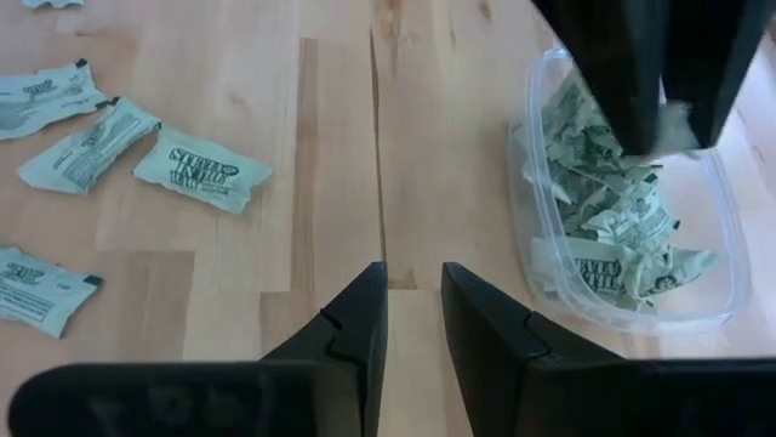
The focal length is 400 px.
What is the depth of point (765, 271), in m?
0.232
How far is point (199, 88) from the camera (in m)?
0.214
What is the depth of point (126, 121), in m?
0.191
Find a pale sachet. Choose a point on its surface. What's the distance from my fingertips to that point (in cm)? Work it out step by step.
Where the fingertips would meet: pixel (423, 284), depth ~ 10.9 cm
Pale sachet: pixel (192, 165), depth ~ 19.0 cm
Forward = object depth - fingertip depth = 19.0 - 10.9 = 8.1 cm
Right of the fingertips ~ -10.4 cm
Down from the fingertips ~ -4.3 cm
Total distance = sqrt(forward**2 + right**2 + down**2) = sqrt(8.1**2 + (-10.4)**2 + (-4.3)**2) = 13.9 cm
